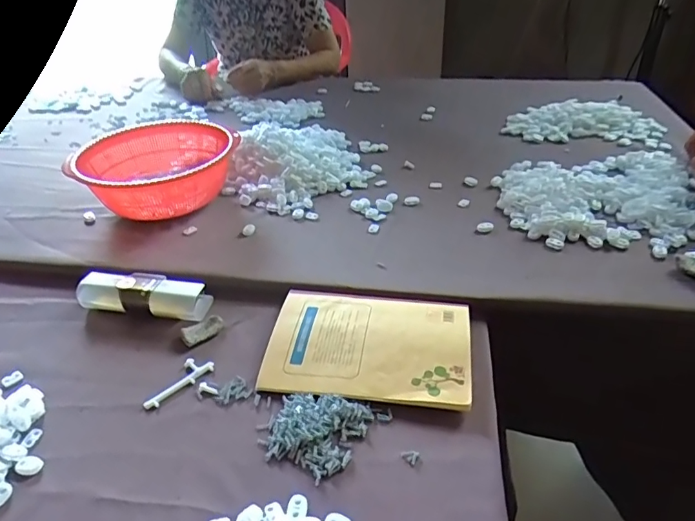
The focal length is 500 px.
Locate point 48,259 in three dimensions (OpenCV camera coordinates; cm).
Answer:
(-41.2, -0.1, 69.2)

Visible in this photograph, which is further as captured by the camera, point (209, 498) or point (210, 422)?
point (210, 422)

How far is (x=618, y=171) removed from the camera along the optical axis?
83.2 centimetres

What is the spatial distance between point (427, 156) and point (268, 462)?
2.668ft

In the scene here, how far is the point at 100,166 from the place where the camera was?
859mm

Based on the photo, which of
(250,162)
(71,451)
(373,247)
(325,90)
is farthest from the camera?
(325,90)

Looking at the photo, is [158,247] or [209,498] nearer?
[209,498]

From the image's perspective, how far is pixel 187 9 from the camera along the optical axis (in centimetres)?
151.5

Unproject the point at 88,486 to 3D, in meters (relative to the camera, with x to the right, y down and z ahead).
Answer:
(-0.220, 0.192, 0.426)

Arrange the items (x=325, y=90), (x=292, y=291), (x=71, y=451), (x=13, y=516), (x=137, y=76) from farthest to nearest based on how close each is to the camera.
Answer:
1. (x=137, y=76)
2. (x=325, y=90)
3. (x=292, y=291)
4. (x=71, y=451)
5. (x=13, y=516)

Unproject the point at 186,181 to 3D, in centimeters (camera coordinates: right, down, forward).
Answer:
(-24.7, -12.1, 77.3)

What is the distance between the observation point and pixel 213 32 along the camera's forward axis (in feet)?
5.10

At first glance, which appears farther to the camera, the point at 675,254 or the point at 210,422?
the point at 675,254

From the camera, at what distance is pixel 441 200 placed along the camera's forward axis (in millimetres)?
781

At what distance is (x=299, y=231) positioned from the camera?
73.3 cm

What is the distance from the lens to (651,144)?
3.072ft

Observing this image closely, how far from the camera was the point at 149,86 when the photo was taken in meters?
1.45

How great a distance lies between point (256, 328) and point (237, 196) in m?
0.30

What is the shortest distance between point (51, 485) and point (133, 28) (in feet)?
4.94

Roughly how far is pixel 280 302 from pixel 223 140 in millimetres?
369

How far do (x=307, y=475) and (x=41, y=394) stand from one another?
0.964 feet

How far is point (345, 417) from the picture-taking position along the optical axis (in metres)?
0.46

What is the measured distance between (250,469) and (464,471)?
18.3 centimetres
